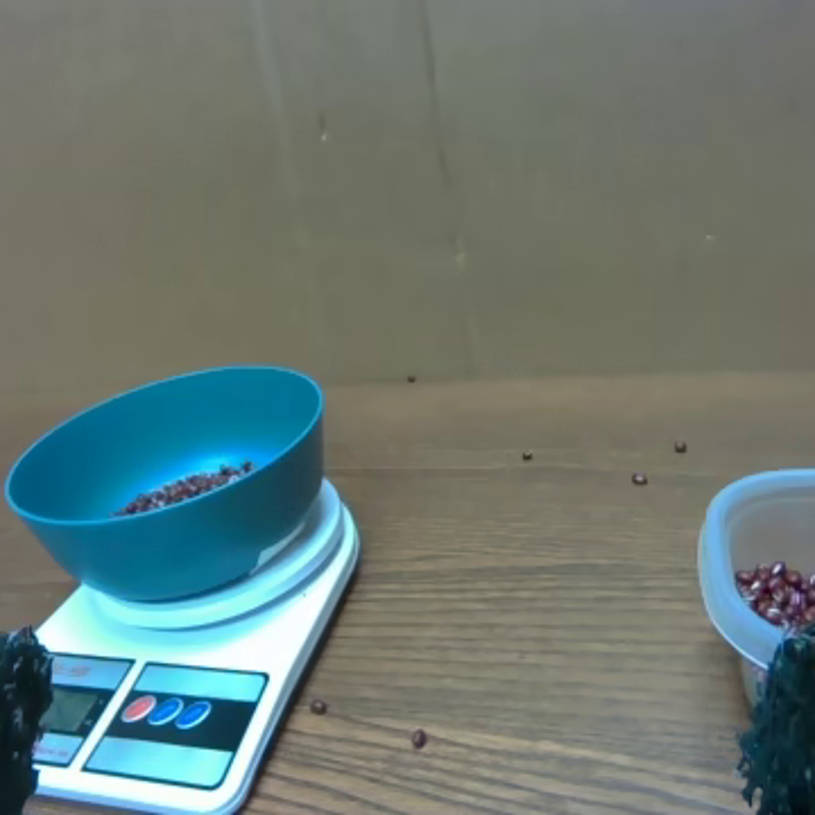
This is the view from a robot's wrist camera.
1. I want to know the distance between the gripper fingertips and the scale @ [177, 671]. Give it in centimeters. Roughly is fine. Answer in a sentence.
Measured from the fingertips, the scale @ [177, 671] is 29 centimeters away.
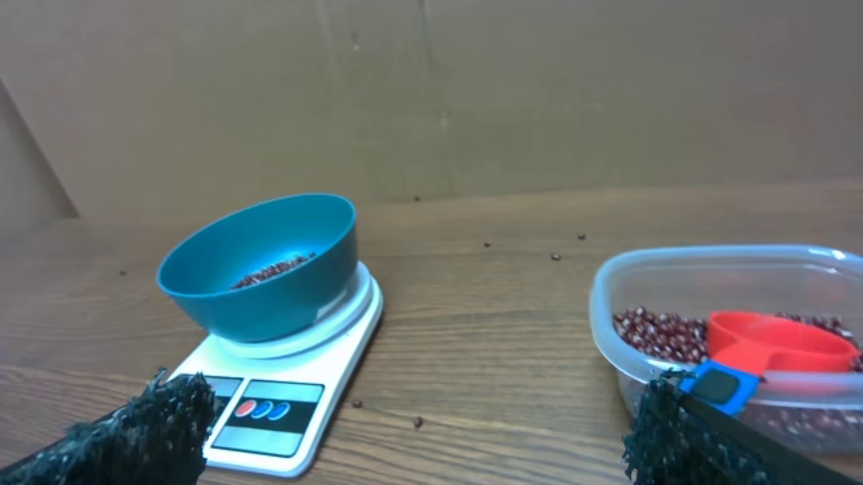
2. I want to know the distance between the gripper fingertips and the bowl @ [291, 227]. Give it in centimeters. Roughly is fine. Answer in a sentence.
Measured from the fingertips, the bowl @ [291, 227] is 38 centimeters away.
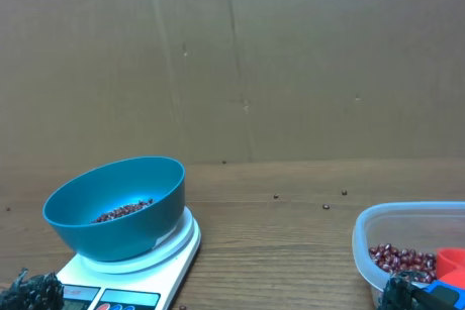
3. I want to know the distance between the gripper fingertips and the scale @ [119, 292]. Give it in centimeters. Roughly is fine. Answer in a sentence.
Measured from the fingertips, the scale @ [119, 292] is 29 centimeters away.
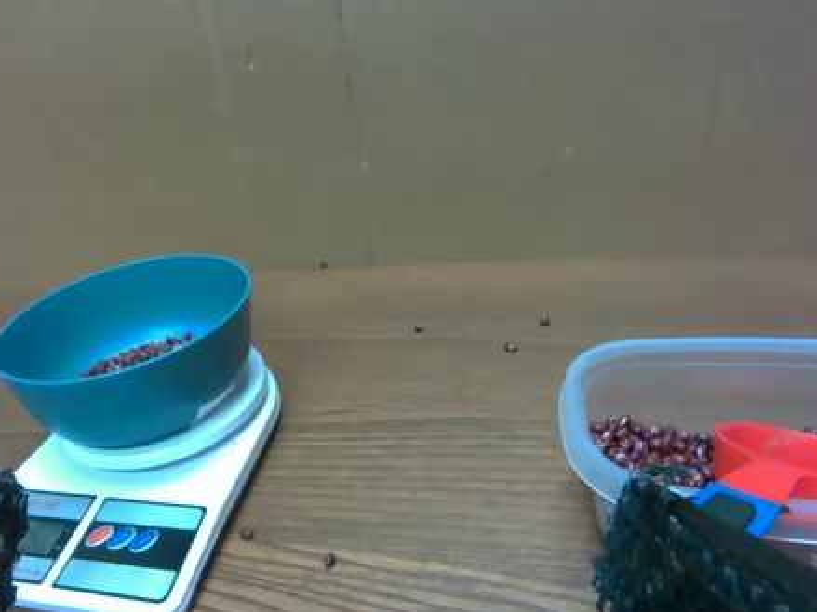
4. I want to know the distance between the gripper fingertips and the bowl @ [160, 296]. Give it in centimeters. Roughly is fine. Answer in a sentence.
Measured from the fingertips, the bowl @ [160, 296] is 40 centimeters away.
